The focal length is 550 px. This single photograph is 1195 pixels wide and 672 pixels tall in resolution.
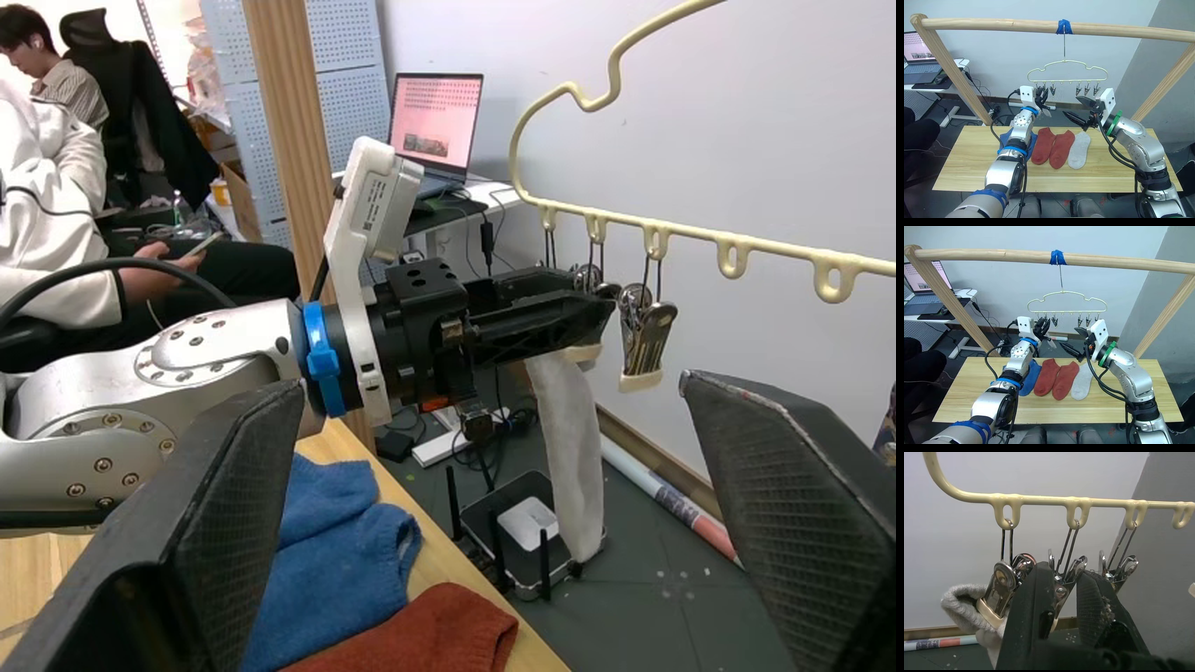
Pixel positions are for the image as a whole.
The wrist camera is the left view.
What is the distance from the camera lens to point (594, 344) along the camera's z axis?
26.0 centimetres

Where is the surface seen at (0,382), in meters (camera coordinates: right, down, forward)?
(-0.172, 0.018, 0.208)

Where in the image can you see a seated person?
(55, 127)

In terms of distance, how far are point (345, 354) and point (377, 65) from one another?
1.591m

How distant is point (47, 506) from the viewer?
19.6cm

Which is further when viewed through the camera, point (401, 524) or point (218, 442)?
point (401, 524)

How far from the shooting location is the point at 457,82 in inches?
48.32

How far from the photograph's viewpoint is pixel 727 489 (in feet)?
0.301

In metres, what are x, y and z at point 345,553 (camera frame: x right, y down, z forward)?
(-0.073, 0.156, 0.387)

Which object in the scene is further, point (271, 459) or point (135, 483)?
point (135, 483)

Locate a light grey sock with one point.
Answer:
(569,433)

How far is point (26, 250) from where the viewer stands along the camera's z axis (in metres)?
0.885

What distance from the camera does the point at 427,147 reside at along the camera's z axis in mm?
1317

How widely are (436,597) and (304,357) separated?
213mm

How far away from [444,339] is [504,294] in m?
0.052

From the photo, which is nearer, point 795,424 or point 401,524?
point 795,424

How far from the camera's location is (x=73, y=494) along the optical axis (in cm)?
19.8

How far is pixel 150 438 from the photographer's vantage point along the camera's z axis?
202mm

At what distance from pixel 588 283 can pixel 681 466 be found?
3.449 feet
